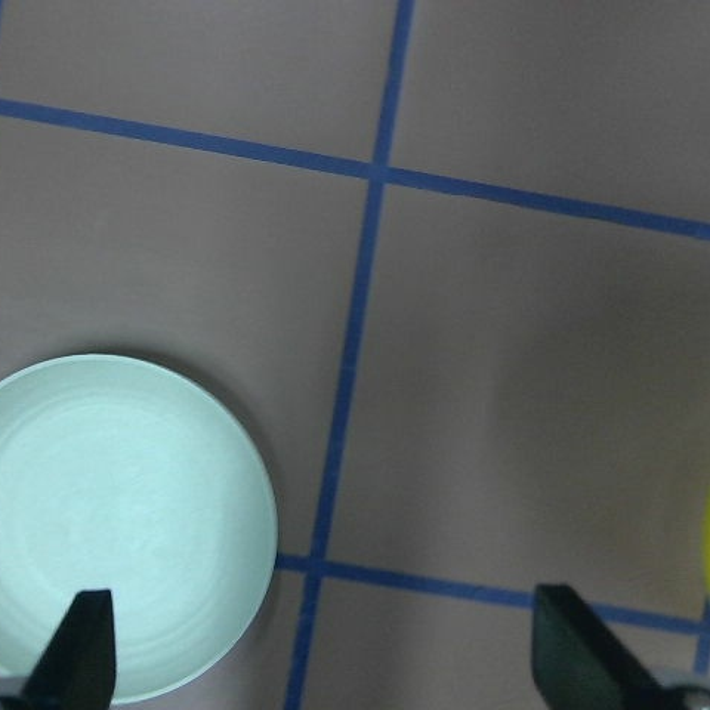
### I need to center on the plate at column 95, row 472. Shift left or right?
Confirmed: left.

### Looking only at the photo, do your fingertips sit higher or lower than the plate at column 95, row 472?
In the photo, the fingertips appear lower than the plate at column 95, row 472.

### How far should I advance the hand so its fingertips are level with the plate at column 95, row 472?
The plate at column 95, row 472 is 0.246 m ahead.

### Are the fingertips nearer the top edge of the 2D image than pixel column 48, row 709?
Yes.

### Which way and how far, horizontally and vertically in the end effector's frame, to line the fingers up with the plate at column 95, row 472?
Shift 0.115 m to the left and 0.038 m down.

